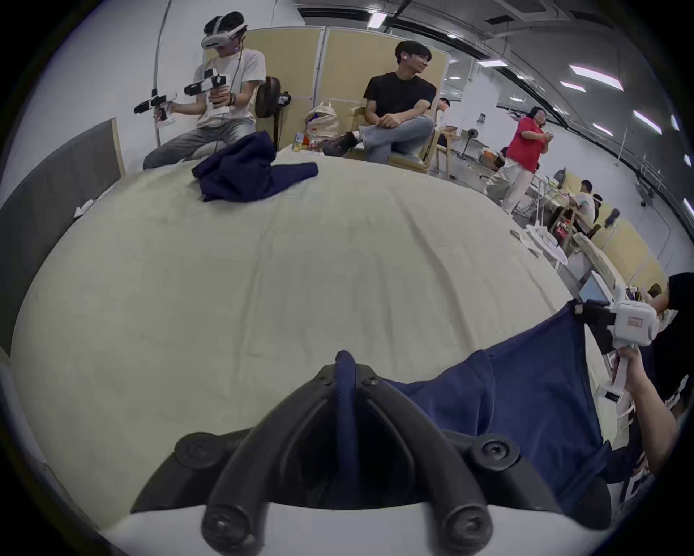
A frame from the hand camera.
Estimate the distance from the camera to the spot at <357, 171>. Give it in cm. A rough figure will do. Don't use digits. Sixty-four centimetres
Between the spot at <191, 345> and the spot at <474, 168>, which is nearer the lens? The spot at <191, 345>
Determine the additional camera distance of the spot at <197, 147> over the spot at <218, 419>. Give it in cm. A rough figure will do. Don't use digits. Sixty-three centimetres
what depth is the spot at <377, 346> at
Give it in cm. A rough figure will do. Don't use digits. Twenty-three centimetres
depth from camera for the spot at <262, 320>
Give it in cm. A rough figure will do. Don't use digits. Twenty-three centimetres
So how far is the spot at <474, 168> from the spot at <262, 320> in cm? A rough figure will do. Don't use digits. Six hundred eighteen centimetres
